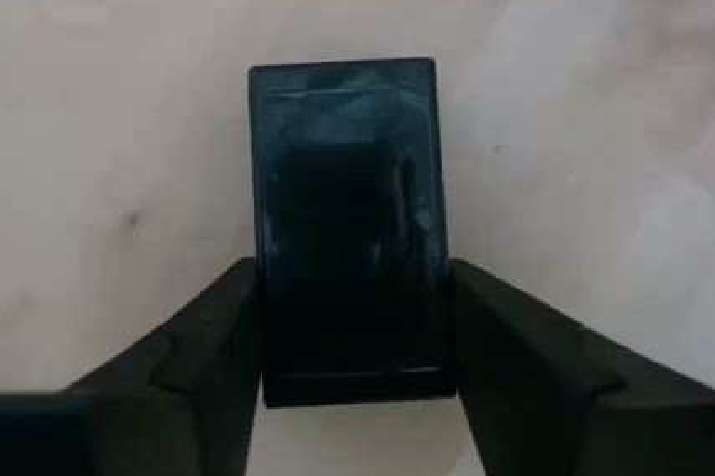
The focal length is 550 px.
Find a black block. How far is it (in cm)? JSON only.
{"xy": [345, 212], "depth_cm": 9.6}
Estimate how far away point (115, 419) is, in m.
0.040
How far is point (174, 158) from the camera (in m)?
0.117
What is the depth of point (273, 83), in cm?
9.9
